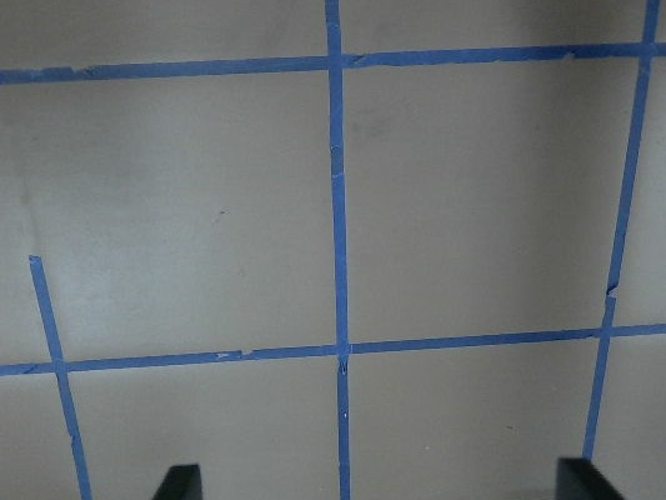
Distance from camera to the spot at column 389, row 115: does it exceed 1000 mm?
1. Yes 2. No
2
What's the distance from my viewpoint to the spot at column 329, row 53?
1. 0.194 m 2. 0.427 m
2
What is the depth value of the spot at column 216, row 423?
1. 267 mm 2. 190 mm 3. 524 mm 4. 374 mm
3
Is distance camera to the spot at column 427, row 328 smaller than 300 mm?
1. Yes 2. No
2
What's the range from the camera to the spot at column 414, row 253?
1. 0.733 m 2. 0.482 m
2
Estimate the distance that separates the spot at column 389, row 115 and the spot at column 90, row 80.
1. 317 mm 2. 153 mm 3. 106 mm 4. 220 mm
4
